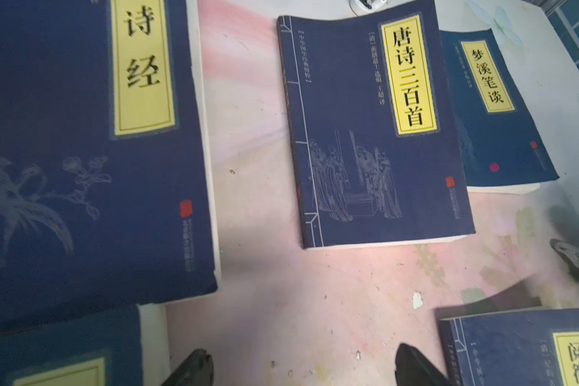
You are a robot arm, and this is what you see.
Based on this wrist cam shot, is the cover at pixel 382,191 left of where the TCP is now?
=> no
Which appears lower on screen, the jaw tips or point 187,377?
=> point 187,377
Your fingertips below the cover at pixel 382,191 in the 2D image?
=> yes
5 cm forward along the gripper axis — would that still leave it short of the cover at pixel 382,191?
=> yes
